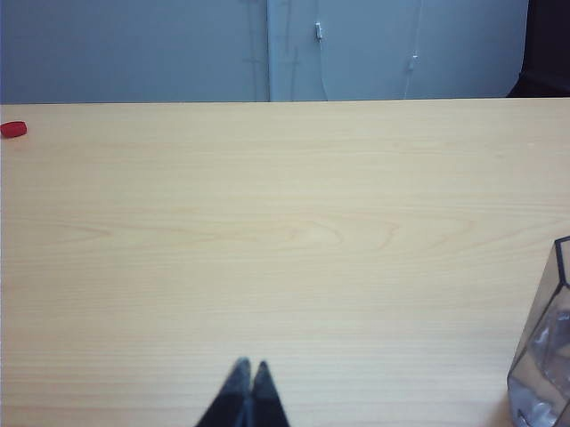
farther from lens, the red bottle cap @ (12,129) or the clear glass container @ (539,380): the red bottle cap
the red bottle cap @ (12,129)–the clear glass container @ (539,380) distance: 25.9 inches
